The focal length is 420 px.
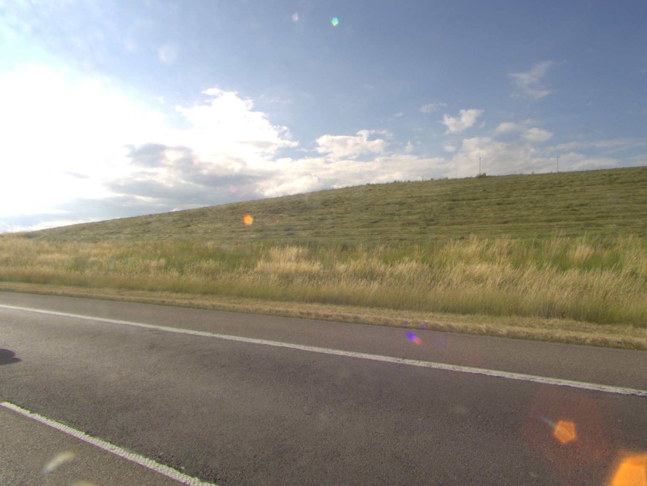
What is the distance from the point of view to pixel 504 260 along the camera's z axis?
17848mm

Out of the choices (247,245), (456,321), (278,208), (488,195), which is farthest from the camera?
(278,208)

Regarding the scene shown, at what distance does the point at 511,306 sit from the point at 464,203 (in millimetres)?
38182

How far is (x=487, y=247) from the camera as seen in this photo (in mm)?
22092

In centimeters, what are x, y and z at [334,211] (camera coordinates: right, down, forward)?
(148, -398, 5504)

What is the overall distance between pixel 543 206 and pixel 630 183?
1802cm

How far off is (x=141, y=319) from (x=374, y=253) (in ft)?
45.4

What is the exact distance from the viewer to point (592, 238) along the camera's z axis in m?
21.4

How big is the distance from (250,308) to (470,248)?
15.1 metres

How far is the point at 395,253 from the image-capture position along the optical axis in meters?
21.2

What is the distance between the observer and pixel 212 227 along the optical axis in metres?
51.9

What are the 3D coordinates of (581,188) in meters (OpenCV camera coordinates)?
(28.53, -5.78, 46.06)

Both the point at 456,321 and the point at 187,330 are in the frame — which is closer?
the point at 187,330

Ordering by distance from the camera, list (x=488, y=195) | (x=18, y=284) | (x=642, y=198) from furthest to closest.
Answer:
(x=488, y=195) → (x=642, y=198) → (x=18, y=284)

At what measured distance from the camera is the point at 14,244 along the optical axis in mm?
48631

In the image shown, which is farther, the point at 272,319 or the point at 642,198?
the point at 642,198

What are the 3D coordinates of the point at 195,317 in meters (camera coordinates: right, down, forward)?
(-3.29, 1.83, 10.68)

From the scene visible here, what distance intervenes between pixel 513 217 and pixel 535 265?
16994 millimetres

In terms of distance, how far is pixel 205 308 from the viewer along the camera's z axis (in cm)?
1249

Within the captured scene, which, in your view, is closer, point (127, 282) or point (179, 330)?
point (179, 330)

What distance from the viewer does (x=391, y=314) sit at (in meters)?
11.6

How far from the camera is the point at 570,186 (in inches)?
1944

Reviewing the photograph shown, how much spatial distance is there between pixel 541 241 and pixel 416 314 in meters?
16.8
